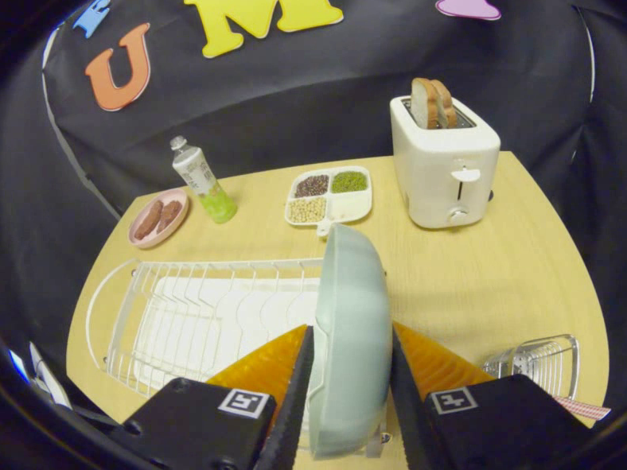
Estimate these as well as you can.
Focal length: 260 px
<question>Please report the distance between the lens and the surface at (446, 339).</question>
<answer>0.250 m or so.</answer>
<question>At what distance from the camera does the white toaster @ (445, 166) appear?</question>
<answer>0.272 m, roughly.</answer>
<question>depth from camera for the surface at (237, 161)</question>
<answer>Roughly 0.680 m.</answer>
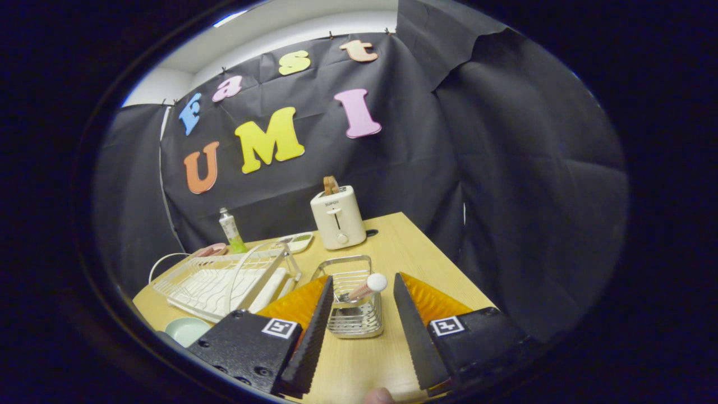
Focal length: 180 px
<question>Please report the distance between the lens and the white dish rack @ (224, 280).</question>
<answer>0.307 m or so.</answer>
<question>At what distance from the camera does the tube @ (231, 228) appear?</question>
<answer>0.509 m, roughly.</answer>
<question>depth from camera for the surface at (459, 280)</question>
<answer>Roughly 0.231 m.</answer>
